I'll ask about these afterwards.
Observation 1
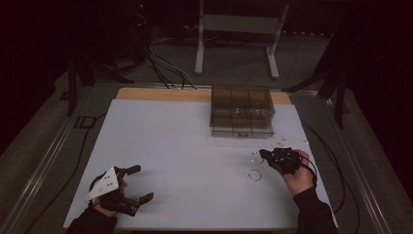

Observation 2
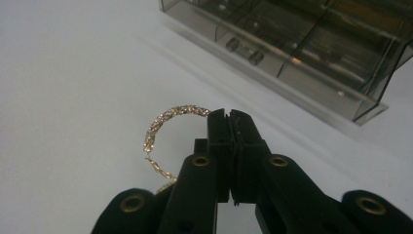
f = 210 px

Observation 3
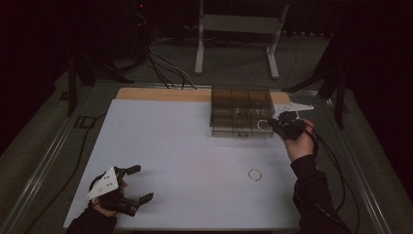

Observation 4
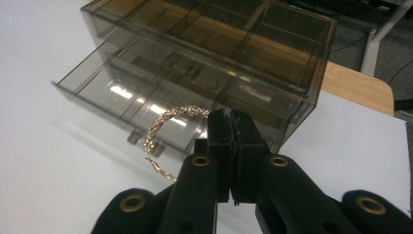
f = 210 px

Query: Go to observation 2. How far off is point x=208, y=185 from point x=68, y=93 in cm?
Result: 21
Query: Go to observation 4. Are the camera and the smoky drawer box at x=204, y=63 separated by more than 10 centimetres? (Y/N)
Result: Y
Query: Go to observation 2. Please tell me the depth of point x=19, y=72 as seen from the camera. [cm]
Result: 23
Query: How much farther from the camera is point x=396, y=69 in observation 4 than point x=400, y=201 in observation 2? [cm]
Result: 97
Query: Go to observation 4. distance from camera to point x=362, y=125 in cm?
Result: 28
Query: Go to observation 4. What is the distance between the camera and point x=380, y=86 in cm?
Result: 34
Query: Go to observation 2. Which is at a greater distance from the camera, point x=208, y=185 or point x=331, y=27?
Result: point x=331, y=27
